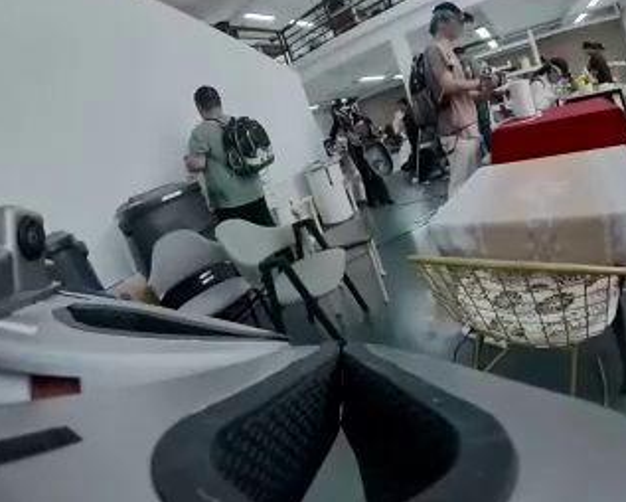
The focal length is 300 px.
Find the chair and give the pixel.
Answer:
(522, 295)

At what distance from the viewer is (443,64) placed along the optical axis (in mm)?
1514

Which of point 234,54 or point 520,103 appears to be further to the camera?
point 234,54

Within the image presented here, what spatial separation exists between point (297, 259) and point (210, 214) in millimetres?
824

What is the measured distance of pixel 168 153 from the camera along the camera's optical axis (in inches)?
86.53

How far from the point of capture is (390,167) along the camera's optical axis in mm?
3358

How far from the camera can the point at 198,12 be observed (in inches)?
175.57

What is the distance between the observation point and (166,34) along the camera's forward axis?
216.0 centimetres

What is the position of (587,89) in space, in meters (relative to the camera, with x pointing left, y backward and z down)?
(-2.426, -1.751, -1.326)

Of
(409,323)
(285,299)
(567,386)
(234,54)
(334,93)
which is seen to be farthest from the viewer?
(334,93)

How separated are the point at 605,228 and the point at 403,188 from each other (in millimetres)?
3573

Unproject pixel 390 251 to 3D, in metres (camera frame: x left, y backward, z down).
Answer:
(-0.613, -2.346, 0.017)

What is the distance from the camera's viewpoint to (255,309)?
2.055 metres

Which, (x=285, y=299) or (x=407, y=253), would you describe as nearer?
(x=285, y=299)

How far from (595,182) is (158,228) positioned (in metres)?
2.041

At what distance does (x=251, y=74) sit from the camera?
3.035 metres

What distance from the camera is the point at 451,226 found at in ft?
2.596

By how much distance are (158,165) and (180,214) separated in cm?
64.9
